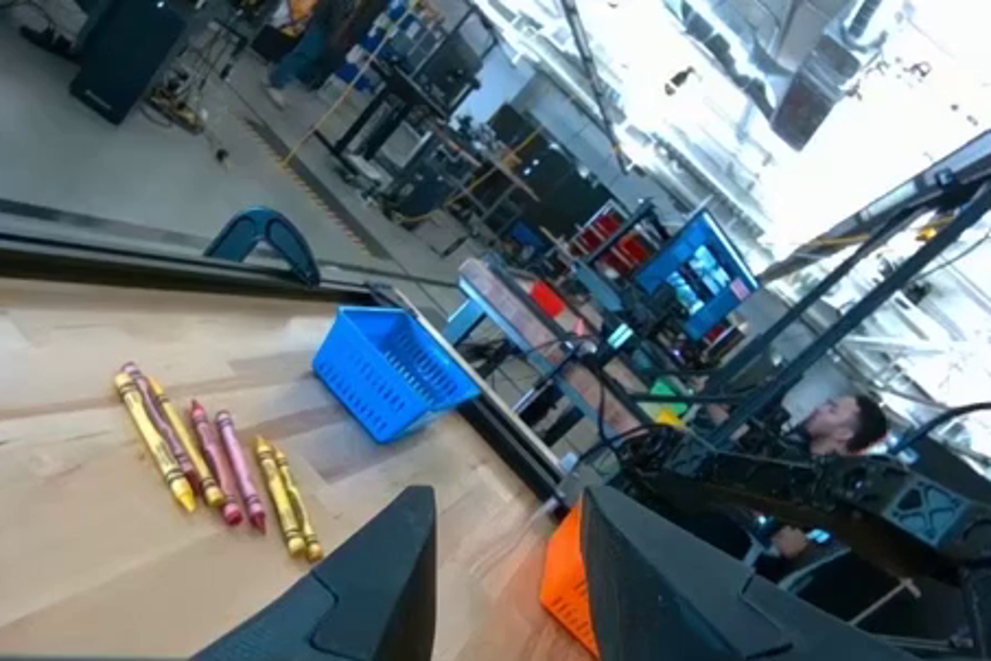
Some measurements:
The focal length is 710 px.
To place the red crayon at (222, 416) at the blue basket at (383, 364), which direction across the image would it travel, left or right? right
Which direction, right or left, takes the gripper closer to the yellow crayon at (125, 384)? left
